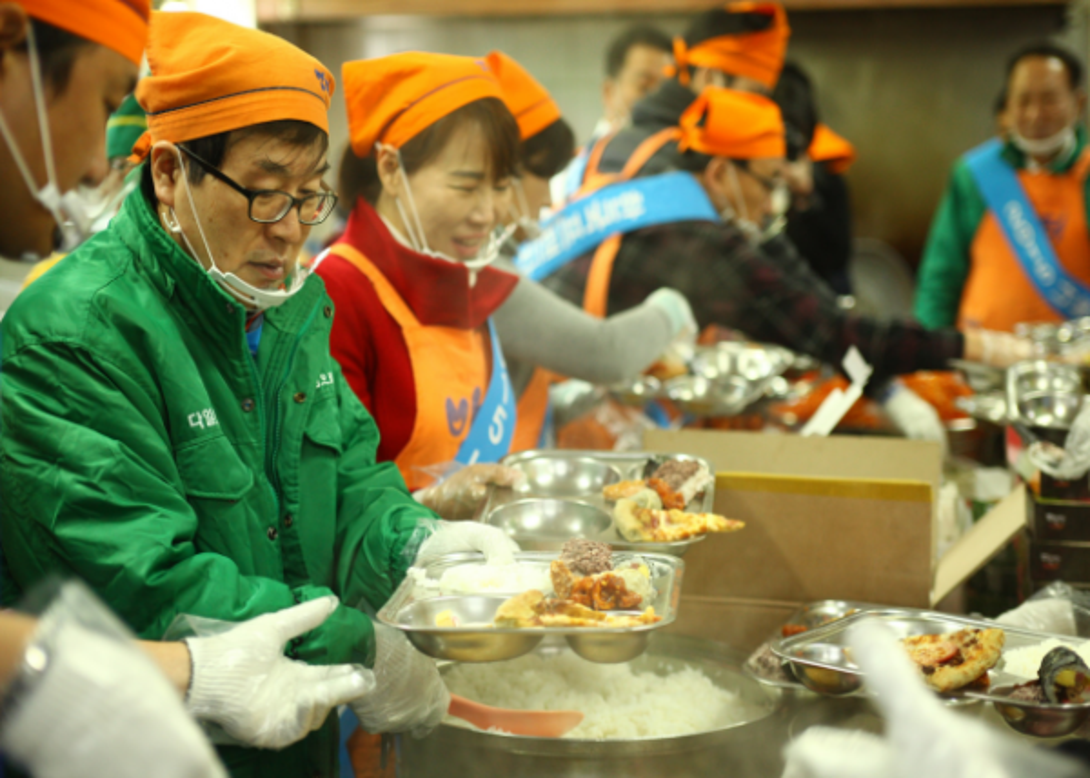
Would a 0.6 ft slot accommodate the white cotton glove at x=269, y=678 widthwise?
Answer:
yes
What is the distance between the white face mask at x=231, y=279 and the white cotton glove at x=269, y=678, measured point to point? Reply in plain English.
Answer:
The distance of the white face mask at x=231, y=279 from the white cotton glove at x=269, y=678 is about 1.5 ft.
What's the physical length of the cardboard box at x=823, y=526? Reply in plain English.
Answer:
At its longest, the cardboard box at x=823, y=526 measures roughly 1.5 ft.
